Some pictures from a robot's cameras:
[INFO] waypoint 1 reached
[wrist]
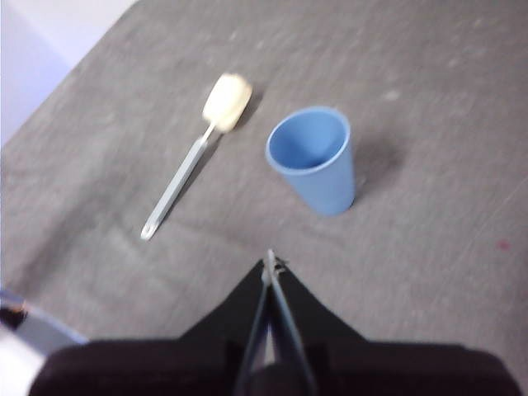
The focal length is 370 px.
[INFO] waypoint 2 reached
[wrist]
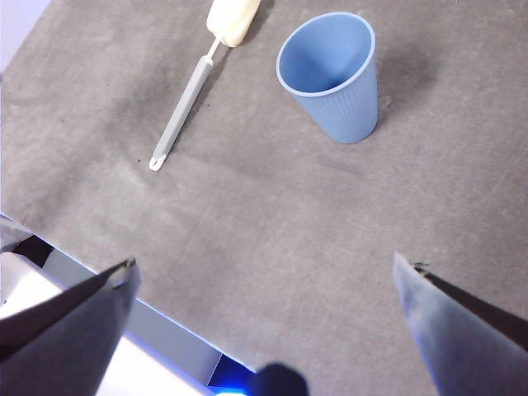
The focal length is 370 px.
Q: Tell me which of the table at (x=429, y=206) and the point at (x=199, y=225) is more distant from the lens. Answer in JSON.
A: {"result": "point at (x=199, y=225)"}
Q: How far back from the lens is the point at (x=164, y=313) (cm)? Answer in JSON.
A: {"result_cm": 40.4}
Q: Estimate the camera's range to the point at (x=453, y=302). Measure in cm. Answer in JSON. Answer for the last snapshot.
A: {"result_cm": 9.0}
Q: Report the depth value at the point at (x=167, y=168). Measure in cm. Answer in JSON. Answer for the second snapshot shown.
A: {"result_cm": 47.5}
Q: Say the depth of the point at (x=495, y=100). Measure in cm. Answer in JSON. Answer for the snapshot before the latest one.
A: {"result_cm": 43.0}
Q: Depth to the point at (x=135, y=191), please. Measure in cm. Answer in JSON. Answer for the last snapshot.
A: {"result_cm": 48.4}
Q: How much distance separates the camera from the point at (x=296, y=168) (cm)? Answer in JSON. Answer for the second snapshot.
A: {"result_cm": 40.1}
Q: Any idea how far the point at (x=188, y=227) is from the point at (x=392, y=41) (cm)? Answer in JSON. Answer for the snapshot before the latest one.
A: {"result_cm": 39.2}
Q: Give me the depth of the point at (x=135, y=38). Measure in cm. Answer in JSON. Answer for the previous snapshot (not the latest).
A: {"result_cm": 83.8}
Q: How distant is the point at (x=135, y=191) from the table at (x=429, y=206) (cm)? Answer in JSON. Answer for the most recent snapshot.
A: {"result_cm": 35.2}
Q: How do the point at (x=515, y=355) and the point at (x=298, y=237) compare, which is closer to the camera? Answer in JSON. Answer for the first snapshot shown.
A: {"result": "point at (x=515, y=355)"}
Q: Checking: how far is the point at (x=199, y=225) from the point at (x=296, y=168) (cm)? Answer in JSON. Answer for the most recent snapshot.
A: {"result_cm": 13.0}
